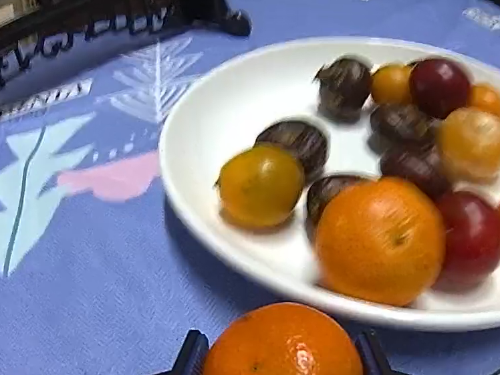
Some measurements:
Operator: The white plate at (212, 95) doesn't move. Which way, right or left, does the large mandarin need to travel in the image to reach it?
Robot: left
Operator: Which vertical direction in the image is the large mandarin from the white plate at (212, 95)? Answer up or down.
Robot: down
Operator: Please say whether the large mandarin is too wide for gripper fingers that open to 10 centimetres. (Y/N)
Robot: N
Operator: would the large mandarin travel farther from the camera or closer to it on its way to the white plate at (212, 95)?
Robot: farther
